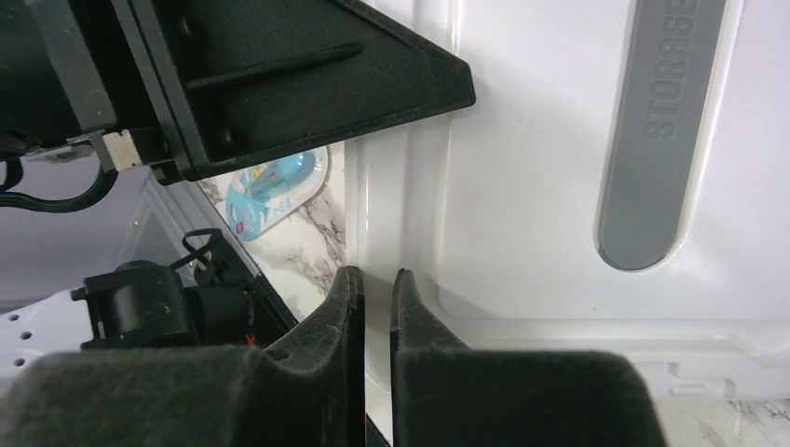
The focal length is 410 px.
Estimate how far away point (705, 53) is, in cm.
15.8
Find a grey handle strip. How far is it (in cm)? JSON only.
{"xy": [652, 121], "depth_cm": 16.5}
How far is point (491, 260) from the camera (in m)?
0.175
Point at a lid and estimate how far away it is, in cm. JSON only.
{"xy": [522, 140], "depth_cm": 16.7}
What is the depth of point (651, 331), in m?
0.180
